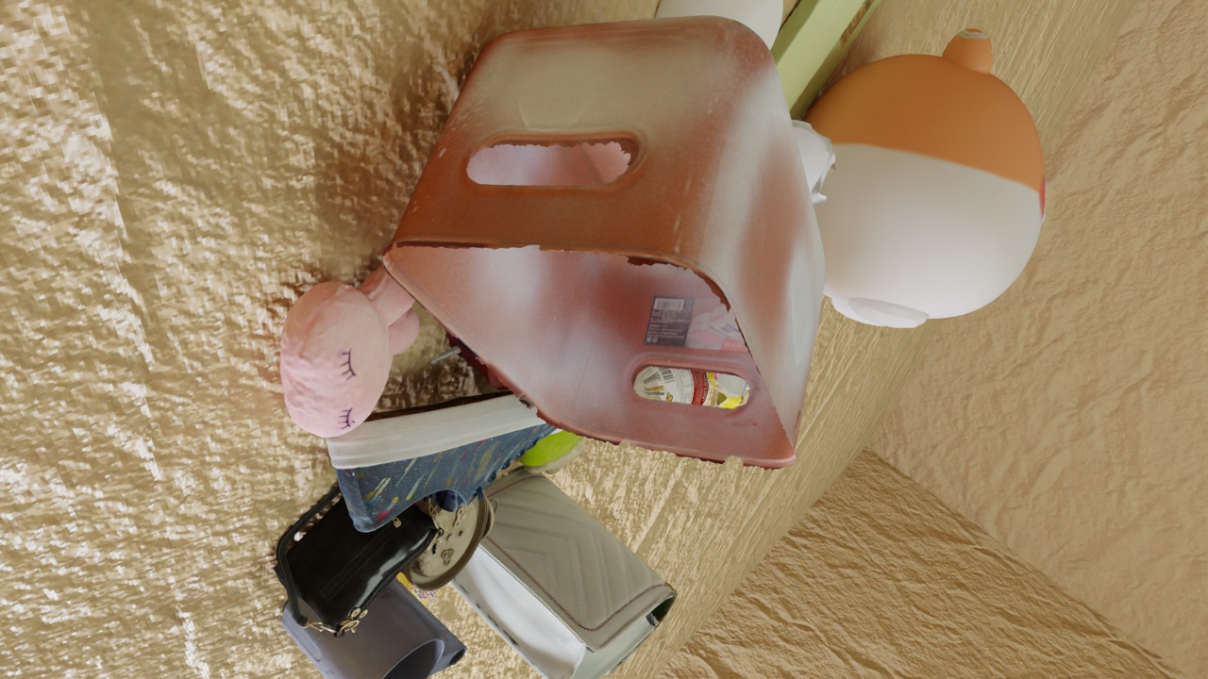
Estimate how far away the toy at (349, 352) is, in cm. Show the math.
Edges: (334, 281), (334, 437)
True span across the line of sight: about 9.2 cm
Apparent span = 437 - 281 = 156 px
Focal length: about 870 px
Depth = focal length * true span / apparent span = 870 * 9.2 / 156 = 51.3 cm
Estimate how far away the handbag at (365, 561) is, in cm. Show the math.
Edges: (409, 508), (302, 626)
True span across the line of sight: about 11.5 cm
Apparent span = sqrt((409 - 302)^2 + (626 - 508)^2) = 159 px
Depth = focal length * true span / apparent span = 870 * 11.5 / 159 = 62.9 cm
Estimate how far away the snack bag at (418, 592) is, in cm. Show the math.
Edges: (395, 576), (436, 597)
True span across the line of sight: about 4.4 cm
Apparent span = sqrt((436 - 395)^2 + (597 - 576)^2) = 46 px
Depth = focal length * true span / apparent span = 870 * 4.4 / 46 = 83.2 cm
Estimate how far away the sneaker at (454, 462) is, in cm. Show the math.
Edges: (338, 486), (554, 428)
True span across the line of sight: about 16.5 cm
Apparent span = sqrt((554 - 338)^2 + (486 - 428)^2) = 224 px
Depth = focal length * true span / apparent span = 870 * 16.5 / 224 = 64.1 cm
